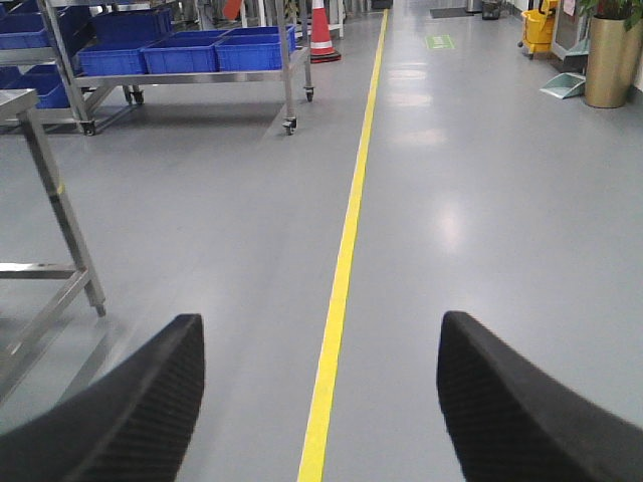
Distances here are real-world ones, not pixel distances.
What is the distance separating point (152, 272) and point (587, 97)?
2919 millimetres

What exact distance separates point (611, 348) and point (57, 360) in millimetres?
1603

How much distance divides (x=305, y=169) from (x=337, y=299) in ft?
3.74

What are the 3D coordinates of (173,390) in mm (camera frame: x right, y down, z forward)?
(-29, 32, 97)

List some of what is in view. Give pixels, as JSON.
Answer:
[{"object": "cone", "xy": [322, 30]}]

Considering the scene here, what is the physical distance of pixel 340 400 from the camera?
3.881 ft

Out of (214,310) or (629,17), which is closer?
(214,310)

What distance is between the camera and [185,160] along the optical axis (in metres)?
2.95

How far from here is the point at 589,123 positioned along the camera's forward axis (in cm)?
297.7

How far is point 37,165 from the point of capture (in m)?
1.45

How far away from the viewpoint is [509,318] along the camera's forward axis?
1399mm

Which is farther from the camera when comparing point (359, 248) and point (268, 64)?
point (268, 64)

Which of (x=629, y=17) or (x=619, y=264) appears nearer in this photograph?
(x=619, y=264)

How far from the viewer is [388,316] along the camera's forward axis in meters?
1.44

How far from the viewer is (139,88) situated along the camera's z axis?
418.3cm

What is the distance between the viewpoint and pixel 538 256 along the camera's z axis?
6.121ft

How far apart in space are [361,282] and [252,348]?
0.40m

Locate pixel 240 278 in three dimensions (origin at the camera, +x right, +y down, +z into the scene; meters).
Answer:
(-0.304, 0.207, 1.882)
